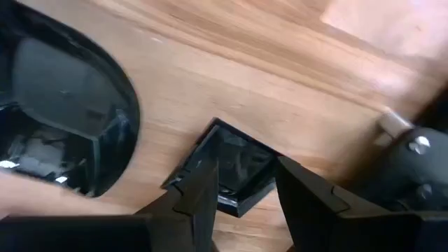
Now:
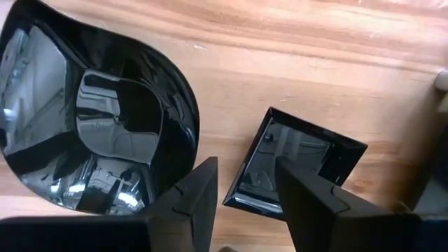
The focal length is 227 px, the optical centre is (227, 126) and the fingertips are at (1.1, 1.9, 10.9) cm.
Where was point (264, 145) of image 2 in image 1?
[206, 145]
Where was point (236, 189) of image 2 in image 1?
[178, 174]
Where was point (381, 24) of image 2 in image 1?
[347, 59]
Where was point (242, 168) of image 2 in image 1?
[185, 158]
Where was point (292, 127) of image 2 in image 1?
[236, 134]
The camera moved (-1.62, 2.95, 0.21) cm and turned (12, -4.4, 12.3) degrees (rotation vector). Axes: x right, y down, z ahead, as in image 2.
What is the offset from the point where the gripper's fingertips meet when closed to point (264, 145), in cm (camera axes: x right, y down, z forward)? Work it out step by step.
Match in image 1: (206, 145)
Lens distortion: small
Corrected for the turn = (206, 145) rotated by (-12, 4.4, -12.3) degrees = (233, 196)
Shift in y = 196 − 145 = 51 px
Pixels from centre = 196 − 126 = 70 px
Depth = (focal length × move down − pixels from centre × move ahead) ÷ shift = (227 × 2.95 − 70 × 0.21) ÷ 51 = (669.65 − 14.7) ÷ 51 = 654.95 ÷ 51 = 12.8 cm
Right of the camera = (x − centre x) × depth ÷ focal length = (264 − 227) × 12.8 ÷ 227 = 2.1 cm
Down from the camera = (y − centre y) × depth ÷ focal length = (145 − 126) × 12.8 ÷ 227 = 1.1 cm
Offset = (right, down, depth) − fingertips = (2.1, 1.1, 12.8) − (1.1, 1.9, 10.9) = (1.0, -0.8, 1.9) cm
Between the fingers? no
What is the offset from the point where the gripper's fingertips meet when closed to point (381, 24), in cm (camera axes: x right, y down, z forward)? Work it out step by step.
Match in image 1: (347, 59)
Lens distortion: small
Corrected for the turn = (347, 59) rotated by (-12, 4.4, -12.3) degrees = (351, 81)
Shift in y = 81 − 24 = 57 px
Pixels from centre = 81 − 126 = -45 px
Depth = (focal length × move down − pixels from centre × move ahead) ÷ shift = (227 × 2.95 − (-45) × 0.21) ÷ 57 = (669.65 − (-9.45)) ÷ 57 = 679.1 ÷ 57 = 11.9 cm
Right of the camera = (x − centre x) × depth ÷ focal length = (381 − 227) × 11.9 ÷ 227 = 8.1 cm
Down from the camera = (y − centre y) × depth ÷ focal length = (24 − 126) × 11.9 ÷ 227 = -5.3 cm
Offset = (right, down, depth) − fingertips = (8.1, -5.3, 11.9) − (1.1, 1.9, 10.9) = (7.0, -7.2, 1.0) cm
Between the fingers? no
